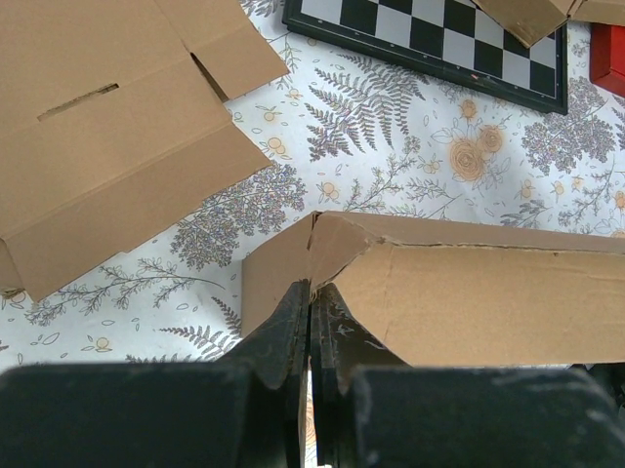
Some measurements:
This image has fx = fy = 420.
Question: Figure out whether the point at <160, 151> or the point at <341, 133> is nearer the camera.
Answer: point at <160, 151>

Question: camera to the point at <329, 350> distance pls
(Unit: meters) Leave out the unit.
Answer: 0.083

Question: I need to know: is the point at <528, 170> nearer the camera than the point at <93, 114> is? Yes or no?
Answer: No.

